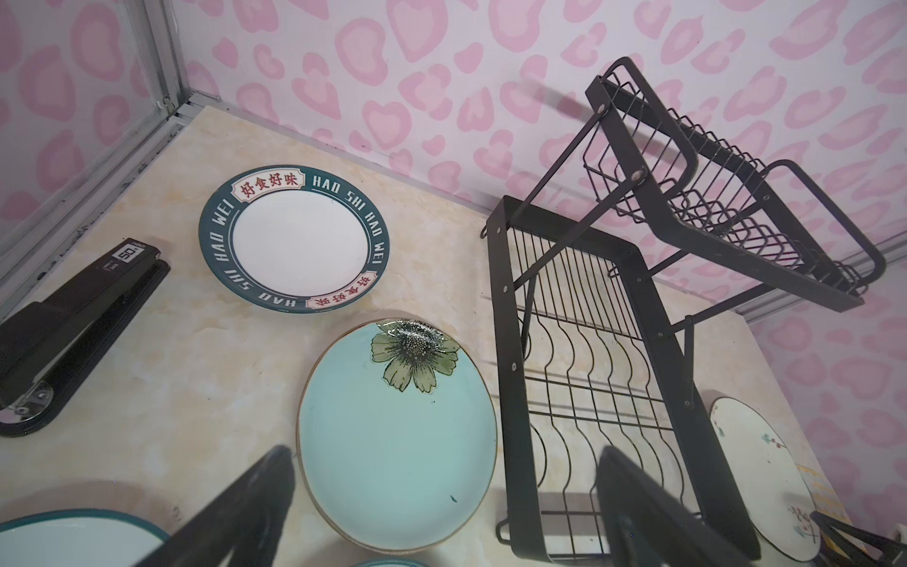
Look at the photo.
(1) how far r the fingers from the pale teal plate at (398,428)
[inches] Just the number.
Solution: 9.7
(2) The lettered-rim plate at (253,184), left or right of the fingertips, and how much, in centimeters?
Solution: left 22.2
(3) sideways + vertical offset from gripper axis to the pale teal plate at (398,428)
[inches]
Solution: left 1.6, down 7.0
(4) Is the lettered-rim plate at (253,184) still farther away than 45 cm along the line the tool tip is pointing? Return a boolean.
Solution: False
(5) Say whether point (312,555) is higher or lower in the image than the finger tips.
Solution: Lower
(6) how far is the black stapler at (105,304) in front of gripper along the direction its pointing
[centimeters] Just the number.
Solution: 16.2
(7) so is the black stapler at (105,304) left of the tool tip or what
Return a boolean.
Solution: True
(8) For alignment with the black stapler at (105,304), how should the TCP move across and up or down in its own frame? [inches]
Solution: left 10.5, down 1.6
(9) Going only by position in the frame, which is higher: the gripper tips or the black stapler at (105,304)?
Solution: The black stapler at (105,304)
